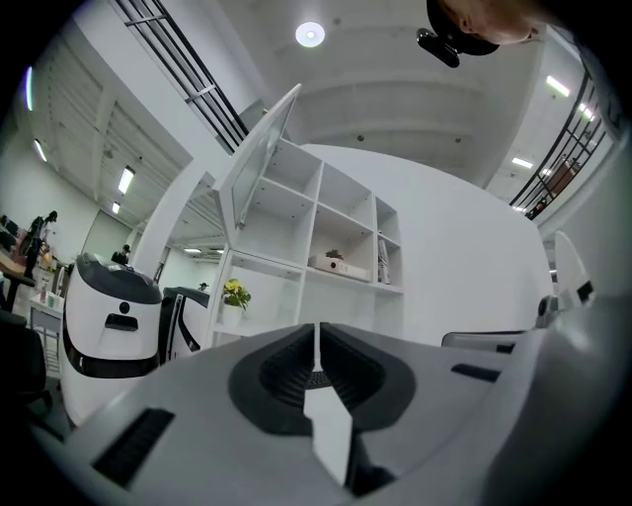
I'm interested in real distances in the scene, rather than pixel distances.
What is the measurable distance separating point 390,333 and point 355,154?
209.7cm

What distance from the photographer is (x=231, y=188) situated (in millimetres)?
246

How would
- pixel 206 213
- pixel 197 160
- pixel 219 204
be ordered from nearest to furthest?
1. pixel 219 204
2. pixel 197 160
3. pixel 206 213

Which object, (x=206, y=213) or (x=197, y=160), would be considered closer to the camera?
(x=197, y=160)

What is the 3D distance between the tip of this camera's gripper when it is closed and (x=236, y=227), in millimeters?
436

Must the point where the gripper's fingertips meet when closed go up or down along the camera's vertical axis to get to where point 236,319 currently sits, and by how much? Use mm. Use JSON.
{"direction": "down", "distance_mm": 161}

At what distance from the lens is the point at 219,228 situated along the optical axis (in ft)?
9.668

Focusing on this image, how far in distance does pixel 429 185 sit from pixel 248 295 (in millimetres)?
1856

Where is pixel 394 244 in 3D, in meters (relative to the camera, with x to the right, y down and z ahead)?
(0.519, -0.065, 0.921)

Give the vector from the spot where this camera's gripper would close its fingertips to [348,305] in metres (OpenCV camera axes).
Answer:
(0.233, 0.336, 0.971)

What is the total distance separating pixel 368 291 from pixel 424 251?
556 mm

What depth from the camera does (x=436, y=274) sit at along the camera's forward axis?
2.893 ft

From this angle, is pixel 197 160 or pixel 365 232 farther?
pixel 197 160

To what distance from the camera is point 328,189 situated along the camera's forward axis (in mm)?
948

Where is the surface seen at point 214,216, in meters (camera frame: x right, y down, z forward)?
(-1.936, -0.717, 2.491)

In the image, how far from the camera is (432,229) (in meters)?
1.033

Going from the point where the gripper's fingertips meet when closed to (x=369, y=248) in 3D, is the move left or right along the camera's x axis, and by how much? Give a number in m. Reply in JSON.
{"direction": "right", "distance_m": 0.294}

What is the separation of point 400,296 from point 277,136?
1.113 m

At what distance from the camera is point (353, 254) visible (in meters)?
0.918

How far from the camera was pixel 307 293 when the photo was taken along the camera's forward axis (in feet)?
3.847

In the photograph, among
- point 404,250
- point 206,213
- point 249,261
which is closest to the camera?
point 249,261

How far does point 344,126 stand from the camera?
351.4 cm

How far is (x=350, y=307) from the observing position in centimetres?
107.2

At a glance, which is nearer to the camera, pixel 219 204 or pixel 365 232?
pixel 219 204

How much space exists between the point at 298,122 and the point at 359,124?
1739 millimetres

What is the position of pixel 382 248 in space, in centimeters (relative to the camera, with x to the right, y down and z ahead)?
(38.5, -3.4, 82.2)

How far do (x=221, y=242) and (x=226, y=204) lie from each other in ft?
13.567
